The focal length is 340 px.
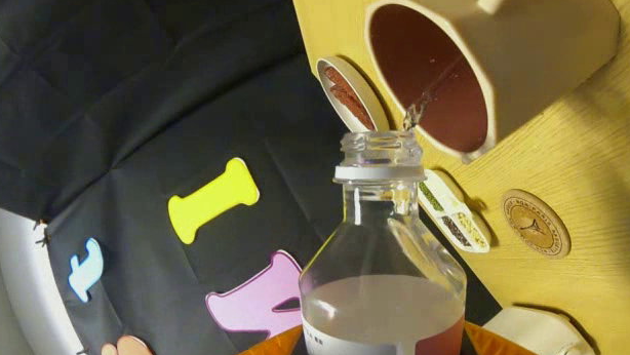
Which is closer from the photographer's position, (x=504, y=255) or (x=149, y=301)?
(x=504, y=255)

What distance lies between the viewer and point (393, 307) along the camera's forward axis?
0.308 ft

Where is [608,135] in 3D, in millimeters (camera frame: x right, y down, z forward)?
(163, -30, 135)

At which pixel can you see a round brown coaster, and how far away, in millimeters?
(536,223), 266 millimeters

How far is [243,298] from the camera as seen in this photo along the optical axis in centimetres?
76.8

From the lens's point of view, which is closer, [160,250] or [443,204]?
[443,204]

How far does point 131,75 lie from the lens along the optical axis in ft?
2.769

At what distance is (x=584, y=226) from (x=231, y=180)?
2.695 ft

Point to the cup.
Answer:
(487, 54)

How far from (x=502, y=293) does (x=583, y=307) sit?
26.6cm

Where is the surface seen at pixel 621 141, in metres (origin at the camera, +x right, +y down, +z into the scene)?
(0.166, -0.026, 0.128)

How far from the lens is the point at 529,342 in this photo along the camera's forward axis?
0.300 m

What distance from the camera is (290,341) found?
125mm

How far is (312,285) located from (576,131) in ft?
0.609

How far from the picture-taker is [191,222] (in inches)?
34.95

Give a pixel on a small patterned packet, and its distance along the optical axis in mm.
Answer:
[454,214], 430 mm

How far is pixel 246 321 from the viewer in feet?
2.446

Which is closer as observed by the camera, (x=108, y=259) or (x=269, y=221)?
(x=269, y=221)

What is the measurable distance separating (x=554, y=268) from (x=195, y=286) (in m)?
0.821

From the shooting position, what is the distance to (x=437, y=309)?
3.68 inches
